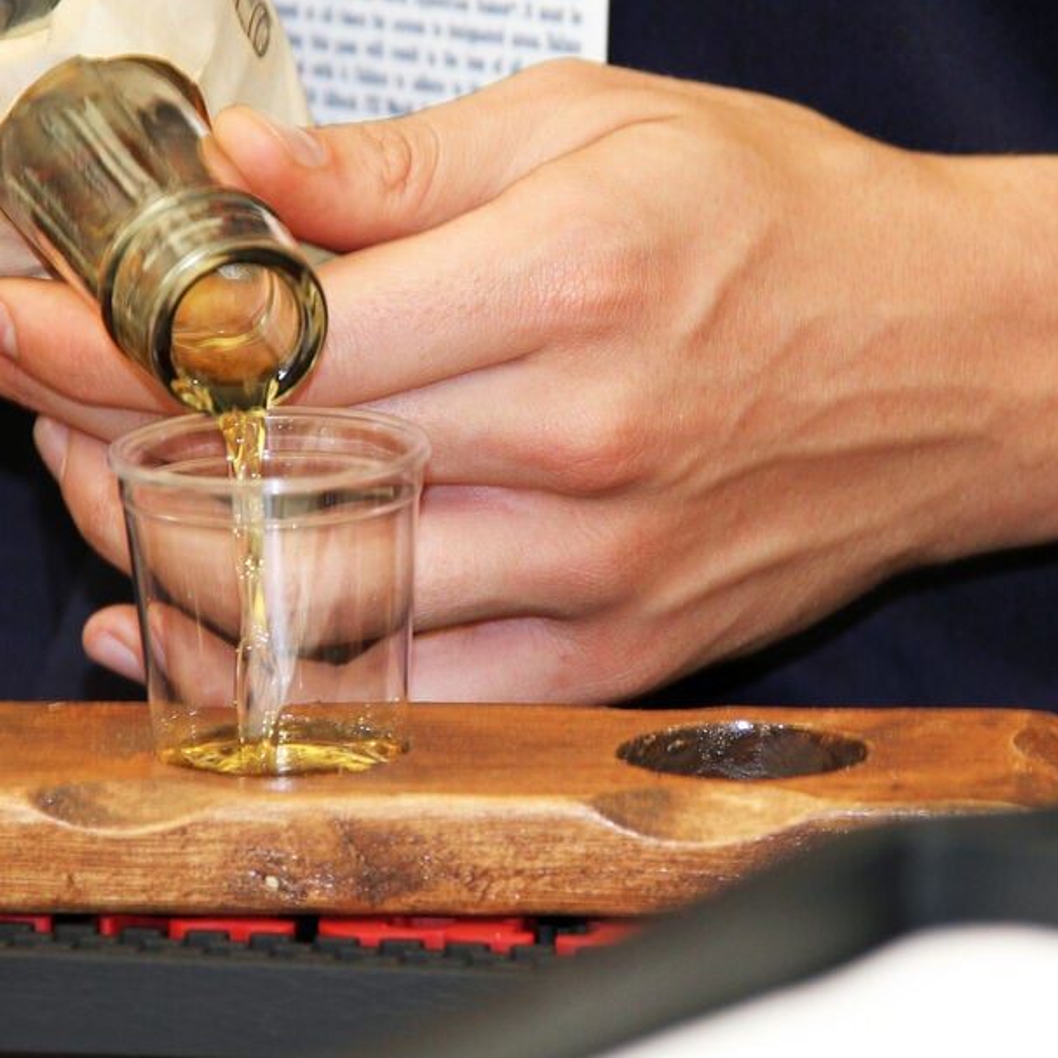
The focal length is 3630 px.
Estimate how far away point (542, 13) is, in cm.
63.2
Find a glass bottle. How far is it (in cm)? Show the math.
Location: (159, 232)
Edges: (37, 82), (288, 387)
Size in pixels = √((288 - 37)² + (387 - 82)²) = 395 px
Real size ≈ 5.5 cm
Depth = focal length × real size / size in pixels = 3630 × 5.5 / 395 = 50.5 cm
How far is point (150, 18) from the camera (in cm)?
52.8
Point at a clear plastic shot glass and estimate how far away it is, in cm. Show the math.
Location: (276, 584)
Edges: (264, 412), (284, 773)
Size in pixels = √((284 - 264)² + (773 - 412)²) = 362 px
Real size ≈ 4.9 cm
Depth = focal length × real size / size in pixels = 3630 × 4.9 / 362 = 49.1 cm
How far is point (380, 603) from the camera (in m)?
0.498
